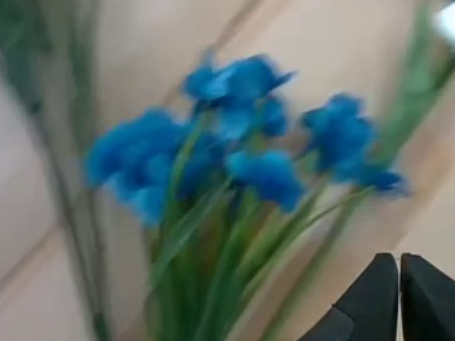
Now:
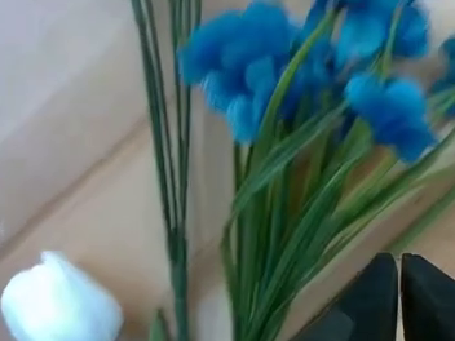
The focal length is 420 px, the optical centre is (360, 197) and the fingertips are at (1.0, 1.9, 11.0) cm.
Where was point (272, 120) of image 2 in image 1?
[174, 199]
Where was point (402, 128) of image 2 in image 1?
[278, 183]
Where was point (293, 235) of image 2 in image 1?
[209, 292]
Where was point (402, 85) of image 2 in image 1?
[272, 153]
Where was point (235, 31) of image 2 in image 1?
[132, 135]
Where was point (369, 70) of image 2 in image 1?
[244, 147]
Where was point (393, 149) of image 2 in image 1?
[276, 202]
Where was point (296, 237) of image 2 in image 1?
[212, 293]
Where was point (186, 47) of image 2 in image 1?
[91, 154]
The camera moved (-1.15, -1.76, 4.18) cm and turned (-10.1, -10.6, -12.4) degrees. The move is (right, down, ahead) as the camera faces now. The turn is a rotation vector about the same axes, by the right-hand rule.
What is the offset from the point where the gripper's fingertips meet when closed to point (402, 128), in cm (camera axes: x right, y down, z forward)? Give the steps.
Same point in image 1: (278, 183)
Lens distortion: small
Without the rotation = (278, 183) rotated by (10.1, 10.6, 12.4) degrees = (368, 100)
Parallax in x = 368 - 402 = -34 px
Pixels from centre = 368 - 360 = 8 px
Depth = (focal length * move right - pixels from centre * move ahead) / parallax = (420 * (-1.15) - 8 * 4.18) / (-34) = (-483 - 33.44) / (-34) = -516.44 / (-34) = 15.2 cm
Right of the camera = (x - centre x) * depth / focal length = (402 - 360) * 15.2 / 420 = 1.5 cm
Down from the camera = (y - centre y) * depth / focal length = (128 - 197) * 15.2 / 420 = -2.5 cm
Offset = (right, down, depth) - fingertips = (1.5, -2.5, 15.2) - (1.0, 1.9, 11.0) = (0.5, -4.4, 4.2) cm
Between the fingers? no
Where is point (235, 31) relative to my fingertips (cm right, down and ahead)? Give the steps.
Same point in image 1: (132, 135)
Lens distortion: small
Without the rotation = (132, 135) rotated by (10.1, 10.6, 12.4) degrees = (241, 26)
Parallax in x = 241 - 235 = 6 px, too small to triangulate
Estimated depth: about 15.2 cm
Right of the camera = (x - centre x) * depth / focal length = (235 - 360) * 15.2 / 420 = -4.5 cm
Down from the camera = (y - centre y) * depth / focal length = (31 - 197) * 15.2 / 420 = -6.0 cm
Offset = (right, down, depth) - fingertips = (-4.5, -6.0, 15.2) - (1.0, 1.9, 11.0) = (-5.5, -7.9, 4.2) cm
Between the fingers? no
